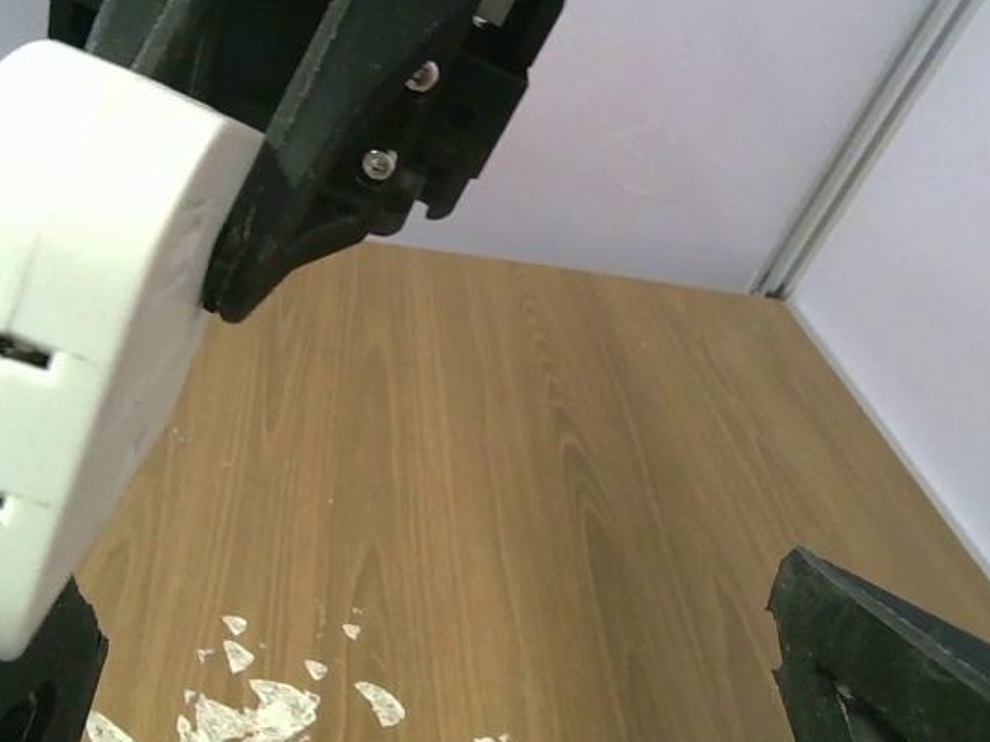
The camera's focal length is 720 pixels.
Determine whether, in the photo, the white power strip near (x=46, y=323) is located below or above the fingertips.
above

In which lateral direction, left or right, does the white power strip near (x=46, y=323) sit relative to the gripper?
left

